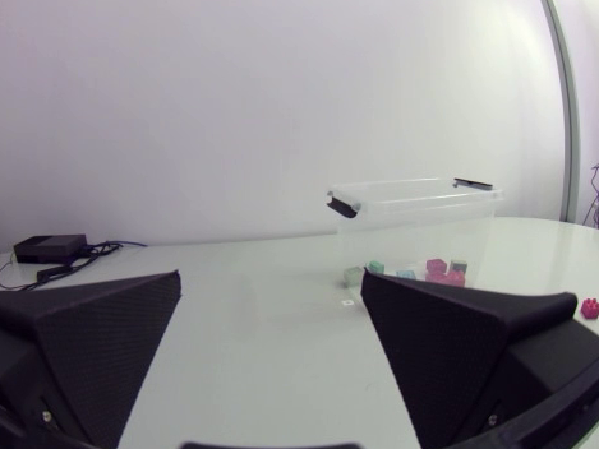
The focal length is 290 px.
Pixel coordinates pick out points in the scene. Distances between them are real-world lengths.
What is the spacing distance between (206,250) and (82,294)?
699 mm

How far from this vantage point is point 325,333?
15.15 inches

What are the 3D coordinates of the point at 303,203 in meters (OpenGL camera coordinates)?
(0.011, 0.059, -0.808)

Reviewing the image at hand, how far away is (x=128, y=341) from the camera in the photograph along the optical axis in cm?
6.4

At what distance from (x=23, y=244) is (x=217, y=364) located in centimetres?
77.3

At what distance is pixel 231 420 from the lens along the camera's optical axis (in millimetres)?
236

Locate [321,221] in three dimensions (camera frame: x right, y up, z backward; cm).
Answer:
(6.3, 0.9, -83.2)

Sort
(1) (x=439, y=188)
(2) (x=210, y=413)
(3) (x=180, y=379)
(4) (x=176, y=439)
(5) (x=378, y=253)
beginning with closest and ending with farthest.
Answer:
(4) (x=176, y=439) < (2) (x=210, y=413) < (3) (x=180, y=379) < (5) (x=378, y=253) < (1) (x=439, y=188)

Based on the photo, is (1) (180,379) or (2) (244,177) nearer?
(1) (180,379)

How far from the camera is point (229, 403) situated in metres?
0.258

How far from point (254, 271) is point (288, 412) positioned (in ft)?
1.217

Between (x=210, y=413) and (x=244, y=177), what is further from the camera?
(x=244, y=177)

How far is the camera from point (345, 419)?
237 mm

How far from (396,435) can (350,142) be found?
0.714 metres

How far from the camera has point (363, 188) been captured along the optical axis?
522mm

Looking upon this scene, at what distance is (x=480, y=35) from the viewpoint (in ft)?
2.419

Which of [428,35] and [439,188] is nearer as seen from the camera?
[439,188]

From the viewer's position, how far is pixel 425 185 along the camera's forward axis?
0.547 meters

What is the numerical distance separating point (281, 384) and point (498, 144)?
3.492 feet

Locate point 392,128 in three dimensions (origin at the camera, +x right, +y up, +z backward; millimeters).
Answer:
(278, 276, -786)

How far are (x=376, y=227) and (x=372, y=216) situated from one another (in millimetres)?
22

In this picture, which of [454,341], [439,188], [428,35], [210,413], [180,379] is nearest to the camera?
[454,341]

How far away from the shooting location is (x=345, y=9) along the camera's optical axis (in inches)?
26.04
